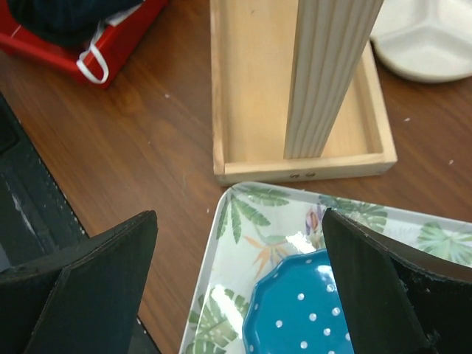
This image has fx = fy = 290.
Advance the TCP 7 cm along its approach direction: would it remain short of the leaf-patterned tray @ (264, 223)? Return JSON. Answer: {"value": true}
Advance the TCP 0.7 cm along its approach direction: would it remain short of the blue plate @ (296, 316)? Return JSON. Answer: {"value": true}
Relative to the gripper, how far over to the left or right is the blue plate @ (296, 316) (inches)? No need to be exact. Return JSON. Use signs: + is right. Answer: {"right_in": 3}
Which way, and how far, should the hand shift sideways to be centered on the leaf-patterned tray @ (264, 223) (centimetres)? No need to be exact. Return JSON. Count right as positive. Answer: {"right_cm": 3}
